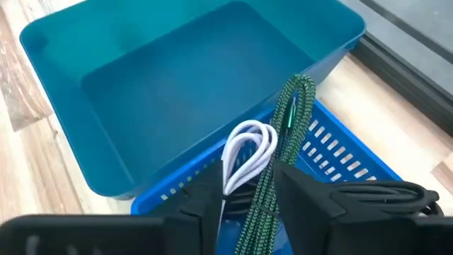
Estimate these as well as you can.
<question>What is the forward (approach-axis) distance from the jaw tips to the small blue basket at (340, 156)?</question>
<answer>Roughly 6.3 centimeters</answer>
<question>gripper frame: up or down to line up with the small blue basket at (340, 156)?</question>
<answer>Down</answer>
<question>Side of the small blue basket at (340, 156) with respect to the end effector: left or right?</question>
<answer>Right</answer>
